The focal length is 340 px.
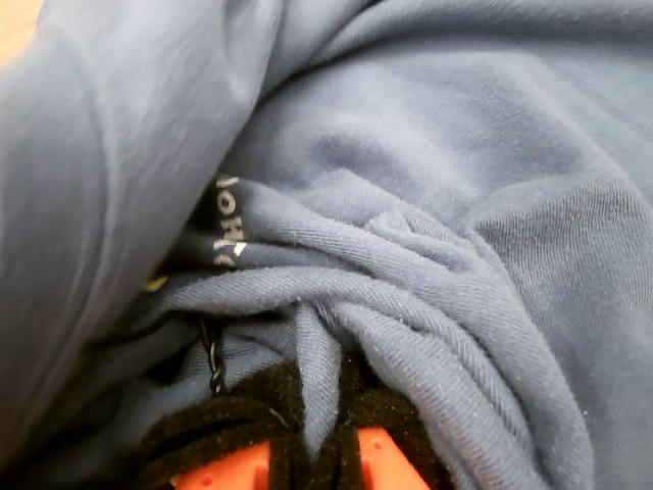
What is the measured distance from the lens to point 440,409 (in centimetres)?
7.8

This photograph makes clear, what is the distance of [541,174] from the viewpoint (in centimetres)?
10.1

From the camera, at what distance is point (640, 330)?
0.271 ft

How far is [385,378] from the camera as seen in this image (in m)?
0.088

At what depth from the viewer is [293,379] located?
3.48 inches

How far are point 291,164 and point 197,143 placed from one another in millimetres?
33

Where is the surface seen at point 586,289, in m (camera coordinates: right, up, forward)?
(0.076, -0.012, 0.091)

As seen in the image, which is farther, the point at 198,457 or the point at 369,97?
the point at 369,97

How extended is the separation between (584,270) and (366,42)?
100 millimetres

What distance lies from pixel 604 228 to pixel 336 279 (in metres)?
0.072

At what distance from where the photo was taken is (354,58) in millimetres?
126

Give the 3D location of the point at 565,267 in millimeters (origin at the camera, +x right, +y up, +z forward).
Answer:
(73, -6, 94)

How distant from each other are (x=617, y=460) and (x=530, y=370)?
28 mm

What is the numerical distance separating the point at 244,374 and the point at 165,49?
0.086 m

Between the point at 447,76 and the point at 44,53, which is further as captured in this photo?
the point at 447,76

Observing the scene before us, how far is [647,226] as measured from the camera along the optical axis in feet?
0.284

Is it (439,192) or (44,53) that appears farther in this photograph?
(439,192)

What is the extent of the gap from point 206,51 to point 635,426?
13.8cm

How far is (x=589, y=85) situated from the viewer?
11.1cm

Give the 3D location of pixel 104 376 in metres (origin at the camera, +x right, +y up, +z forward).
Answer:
(-0.052, -0.036, 0.094)

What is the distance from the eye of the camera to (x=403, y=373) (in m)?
0.082
